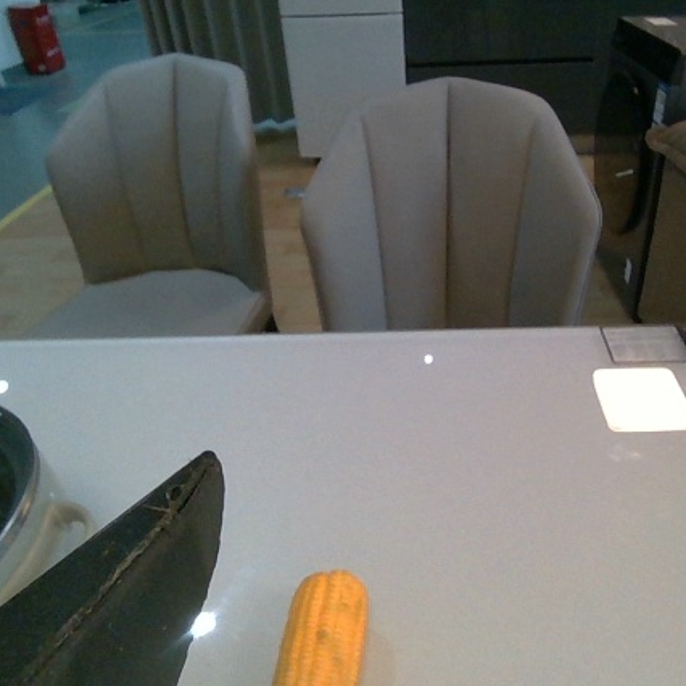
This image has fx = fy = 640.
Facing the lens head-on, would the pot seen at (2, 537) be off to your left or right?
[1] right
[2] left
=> 1
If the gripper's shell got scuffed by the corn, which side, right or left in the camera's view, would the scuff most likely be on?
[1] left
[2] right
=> 1
